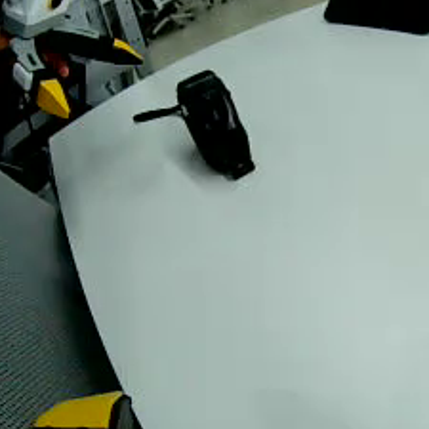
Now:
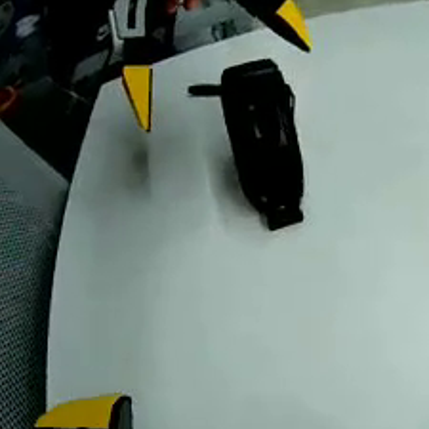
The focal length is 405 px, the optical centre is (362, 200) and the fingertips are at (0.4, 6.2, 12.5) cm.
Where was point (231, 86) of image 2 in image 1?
[184, 95]
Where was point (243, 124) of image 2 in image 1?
[200, 116]
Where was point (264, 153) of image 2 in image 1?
[218, 137]
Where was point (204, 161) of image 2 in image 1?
[170, 157]
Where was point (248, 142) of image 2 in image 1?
[207, 126]
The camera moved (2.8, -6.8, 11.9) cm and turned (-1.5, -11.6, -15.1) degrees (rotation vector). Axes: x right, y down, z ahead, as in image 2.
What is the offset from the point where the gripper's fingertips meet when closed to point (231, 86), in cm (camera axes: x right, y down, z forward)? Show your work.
In image 1: (184, 95)
Lens distortion: too large to triangulate
Depth by eye ≈ 25.5 cm
Right of the camera ≈ -8.8 cm
Down from the camera ≈ -7.7 cm
From the fingertips = (right, down, depth) - fingertips = (-8.8, -7.7, 25.5) - (0.4, 6.2, 12.5) = (-9.2, -13.9, 13.0) cm
Between the fingers? no
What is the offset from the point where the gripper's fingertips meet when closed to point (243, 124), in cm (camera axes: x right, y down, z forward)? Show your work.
In image 1: (200, 116)
Lens distortion: too large to triangulate
Depth by eye ≈ 25.5 cm
Right of the camera ≈ -7.8 cm
Down from the camera ≈ -5.0 cm
From the fingertips = (right, down, depth) - fingertips = (-7.8, -5.0, 25.5) - (0.4, 6.2, 12.5) = (-8.2, -11.2, 13.0) cm
Between the fingers? no
